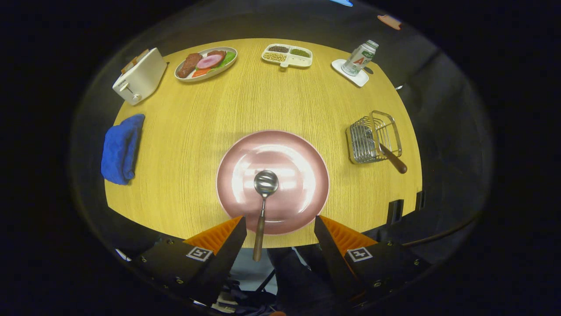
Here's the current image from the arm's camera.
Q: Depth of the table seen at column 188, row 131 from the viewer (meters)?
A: Somewhere near 0.254 m.
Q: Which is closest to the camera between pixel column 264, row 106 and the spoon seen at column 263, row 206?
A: It's the spoon seen at column 263, row 206.
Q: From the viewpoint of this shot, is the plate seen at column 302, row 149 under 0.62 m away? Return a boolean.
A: True
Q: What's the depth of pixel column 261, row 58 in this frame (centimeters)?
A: Somewhere near 32.7 cm.
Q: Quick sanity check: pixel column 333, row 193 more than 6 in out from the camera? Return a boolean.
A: True
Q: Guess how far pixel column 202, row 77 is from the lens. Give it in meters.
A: Approximately 0.262 m.
